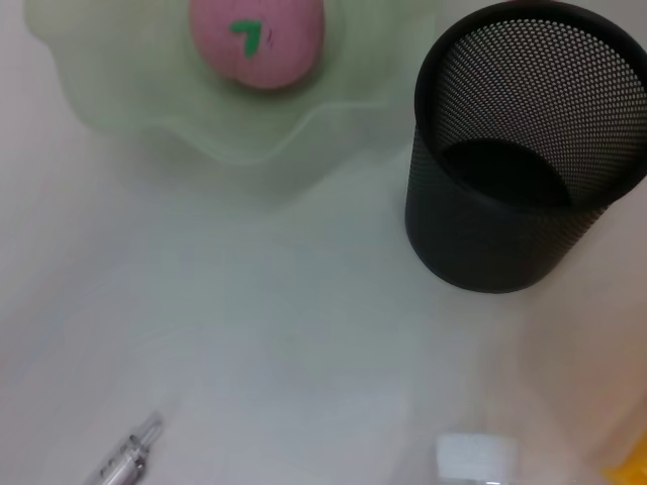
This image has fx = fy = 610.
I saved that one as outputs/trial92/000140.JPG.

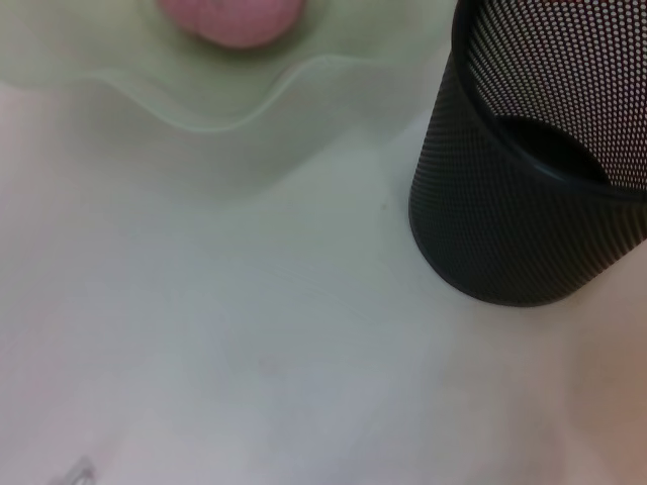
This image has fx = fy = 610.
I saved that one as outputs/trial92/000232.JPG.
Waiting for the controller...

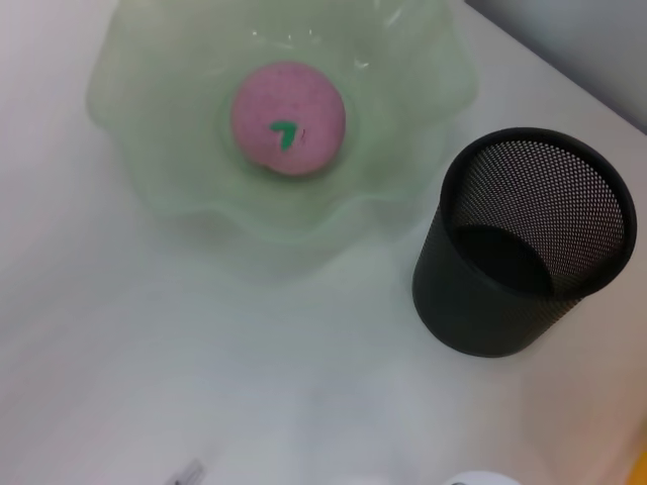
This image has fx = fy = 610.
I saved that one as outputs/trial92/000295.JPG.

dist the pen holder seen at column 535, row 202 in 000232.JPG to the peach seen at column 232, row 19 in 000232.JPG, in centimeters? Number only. 14.6
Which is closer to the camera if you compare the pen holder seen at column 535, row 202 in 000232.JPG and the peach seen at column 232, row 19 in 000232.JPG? pen holder
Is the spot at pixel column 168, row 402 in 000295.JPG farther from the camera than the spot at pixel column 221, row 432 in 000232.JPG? Yes
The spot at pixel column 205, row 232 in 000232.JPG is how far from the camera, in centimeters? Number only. 24.3
